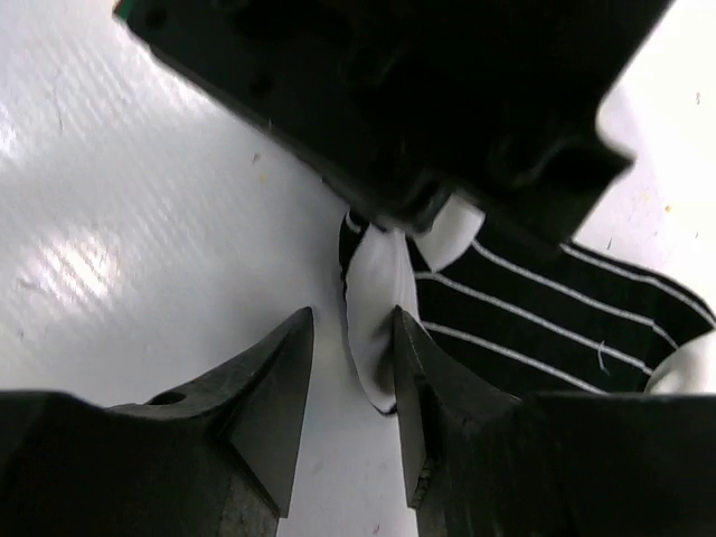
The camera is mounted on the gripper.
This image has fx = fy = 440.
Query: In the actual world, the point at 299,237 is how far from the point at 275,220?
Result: about 1.0 cm
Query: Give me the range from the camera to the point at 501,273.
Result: about 17.4 cm
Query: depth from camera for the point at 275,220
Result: about 14.9 cm
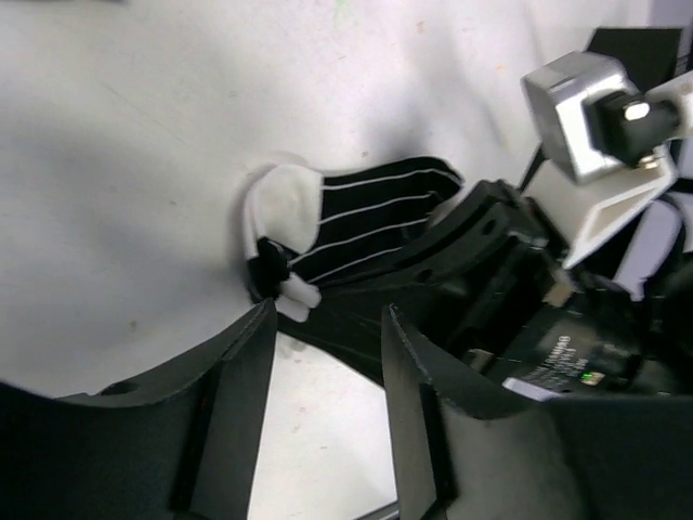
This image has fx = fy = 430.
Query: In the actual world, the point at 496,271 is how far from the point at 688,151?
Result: about 68.0 cm
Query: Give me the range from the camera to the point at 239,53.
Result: about 16.0 cm
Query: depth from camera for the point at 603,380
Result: about 18.7 cm
